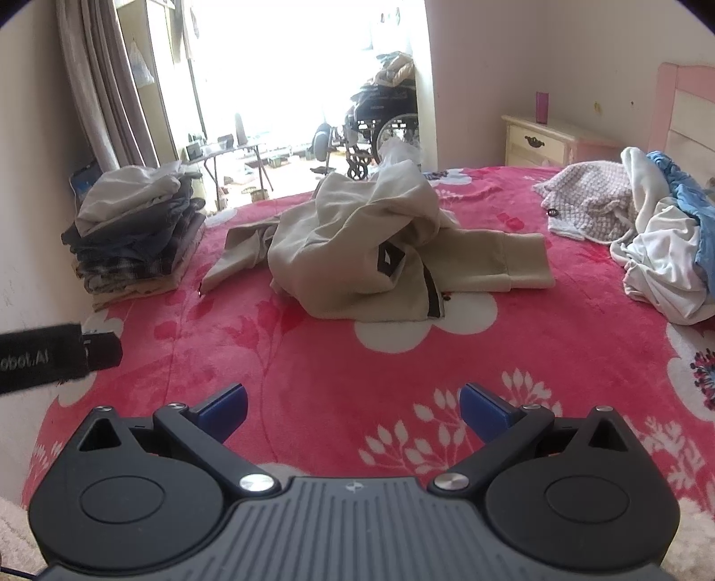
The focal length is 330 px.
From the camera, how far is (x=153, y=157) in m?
1.321

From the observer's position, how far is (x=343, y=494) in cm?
5.2

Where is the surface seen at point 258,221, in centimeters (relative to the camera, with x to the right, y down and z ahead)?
(-22.1, -17.7, 71.5)

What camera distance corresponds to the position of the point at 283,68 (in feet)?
7.922

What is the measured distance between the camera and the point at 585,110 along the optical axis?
115.3 centimetres

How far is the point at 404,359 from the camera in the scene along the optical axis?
14.40 inches

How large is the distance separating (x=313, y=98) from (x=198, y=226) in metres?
2.598

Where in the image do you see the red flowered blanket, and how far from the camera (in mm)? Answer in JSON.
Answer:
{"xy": [339, 358], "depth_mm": 377}

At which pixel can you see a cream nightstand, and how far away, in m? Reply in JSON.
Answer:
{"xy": [544, 140], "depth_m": 1.147}

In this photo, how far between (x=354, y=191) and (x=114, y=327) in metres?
0.487

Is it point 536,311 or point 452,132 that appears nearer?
point 536,311

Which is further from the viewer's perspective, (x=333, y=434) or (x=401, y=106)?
(x=401, y=106)

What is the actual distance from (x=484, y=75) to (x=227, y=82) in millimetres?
2142

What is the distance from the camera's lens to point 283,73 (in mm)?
2440

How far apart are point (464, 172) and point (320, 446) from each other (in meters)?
0.794

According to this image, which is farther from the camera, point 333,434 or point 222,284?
point 222,284

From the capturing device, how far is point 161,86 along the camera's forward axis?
1.357 m

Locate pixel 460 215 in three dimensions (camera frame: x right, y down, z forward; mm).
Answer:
(212, -169, 633)

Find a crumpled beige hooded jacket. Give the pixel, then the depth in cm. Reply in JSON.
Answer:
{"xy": [366, 250], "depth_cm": 40.3}

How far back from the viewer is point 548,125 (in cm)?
116.5
